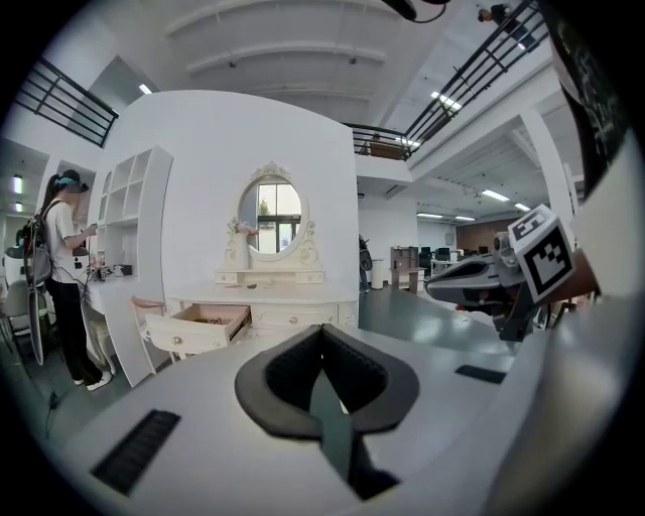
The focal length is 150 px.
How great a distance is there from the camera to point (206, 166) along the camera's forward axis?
972mm

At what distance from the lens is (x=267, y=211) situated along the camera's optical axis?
1.044 metres

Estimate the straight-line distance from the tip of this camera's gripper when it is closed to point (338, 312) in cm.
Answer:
59.9

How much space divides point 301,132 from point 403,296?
328.8cm

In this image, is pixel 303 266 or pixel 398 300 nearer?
pixel 303 266

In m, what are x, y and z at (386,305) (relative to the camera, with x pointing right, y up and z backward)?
(1.164, -0.927, -2.497)

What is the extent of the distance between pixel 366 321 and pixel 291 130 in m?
2.310

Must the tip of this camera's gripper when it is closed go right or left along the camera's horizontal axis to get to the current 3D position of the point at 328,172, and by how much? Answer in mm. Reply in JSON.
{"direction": "right", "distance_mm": 46}

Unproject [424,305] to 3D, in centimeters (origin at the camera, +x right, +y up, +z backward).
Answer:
(184.9, -93.0, -232.2)

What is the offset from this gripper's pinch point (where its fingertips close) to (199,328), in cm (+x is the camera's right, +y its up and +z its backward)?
(-42.2, -20.0, -29.4)

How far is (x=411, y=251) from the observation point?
4.211m

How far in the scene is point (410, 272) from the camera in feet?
13.268

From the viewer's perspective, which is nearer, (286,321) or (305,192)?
(286,321)

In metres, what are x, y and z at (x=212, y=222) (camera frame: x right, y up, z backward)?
(-0.819, 0.238, -0.991)

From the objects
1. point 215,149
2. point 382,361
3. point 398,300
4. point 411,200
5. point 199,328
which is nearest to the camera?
point 382,361

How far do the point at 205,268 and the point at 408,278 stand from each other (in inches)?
184.36

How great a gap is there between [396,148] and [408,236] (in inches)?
99.53

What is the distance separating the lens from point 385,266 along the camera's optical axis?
4221mm

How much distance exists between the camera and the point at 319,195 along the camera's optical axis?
41.76 inches

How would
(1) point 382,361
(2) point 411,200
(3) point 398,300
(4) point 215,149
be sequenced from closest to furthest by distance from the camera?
(1) point 382,361 < (4) point 215,149 < (3) point 398,300 < (2) point 411,200

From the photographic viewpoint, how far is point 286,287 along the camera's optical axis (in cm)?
82.8

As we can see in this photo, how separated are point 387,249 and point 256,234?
3.957 metres

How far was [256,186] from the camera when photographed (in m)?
1.028

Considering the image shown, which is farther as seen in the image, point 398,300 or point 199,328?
point 398,300

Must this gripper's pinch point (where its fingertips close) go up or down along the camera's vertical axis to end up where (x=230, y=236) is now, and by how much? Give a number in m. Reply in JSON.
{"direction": "up", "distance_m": 0.179}

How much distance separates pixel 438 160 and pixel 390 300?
2.770 m

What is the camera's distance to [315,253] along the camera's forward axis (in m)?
1.044
